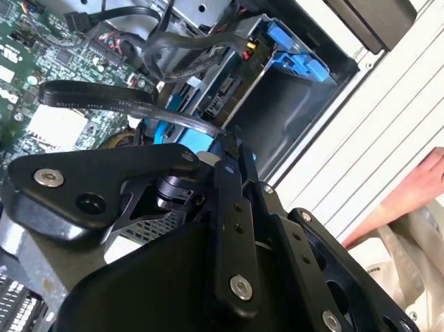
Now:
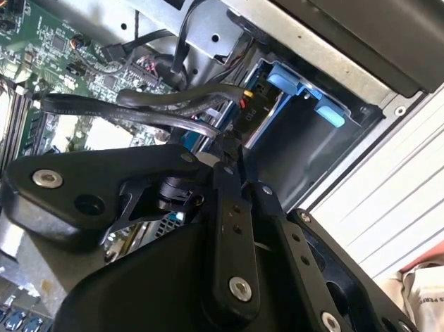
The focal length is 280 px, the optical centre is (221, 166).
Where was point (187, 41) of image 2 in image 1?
[174, 7]
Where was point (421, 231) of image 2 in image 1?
[348, 212]
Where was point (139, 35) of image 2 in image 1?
[106, 8]
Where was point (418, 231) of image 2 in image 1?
[347, 212]
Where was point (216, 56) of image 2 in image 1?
[201, 26]
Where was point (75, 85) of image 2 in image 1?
[19, 58]
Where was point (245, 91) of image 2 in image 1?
[248, 43]
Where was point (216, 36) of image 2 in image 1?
[202, 7]
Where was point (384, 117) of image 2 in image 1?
[358, 70]
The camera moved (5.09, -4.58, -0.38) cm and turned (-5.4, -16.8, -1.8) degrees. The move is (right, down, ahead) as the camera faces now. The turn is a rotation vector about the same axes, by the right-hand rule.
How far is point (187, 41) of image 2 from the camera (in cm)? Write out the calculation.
Same point in image 1: (174, 7)
Lens distortion: small
With the camera's turn undone = (174, 7) rotated by (5.4, 16.8, 1.8) degrees = (262, -30)
Disparity in x = 262 - 187 = 75 px
Pixels from centre = 262 - 221 = 41 px
Depth = (focal length · move right - pixels from centre · move ahead) / disparity = (280 · 5.09 - 41 · (-0.38)) / 75 = (1425.2 - (-15.58)) / 75 = 1440.78 / 75 = 19.2 cm
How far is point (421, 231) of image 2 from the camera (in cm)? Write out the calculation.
Same point in image 1: (348, 212)
Lens distortion: small
With the camera's turn undone = (348, 212) rotated by (5.4, 16.8, 1.8) degrees = (462, 198)
Disparity in x = 462 - 421 = 41 px
Pixels from centre = 462 - 221 = 241 px
Depth = (focal length · move right - pixels from centre · move ahead) / disparity = (280 · 5.09 - 241 · (-0.38)) / 41 = (1425.2 - (-91.58)) / 41 = 1516.78 / 41 = 37.0 cm
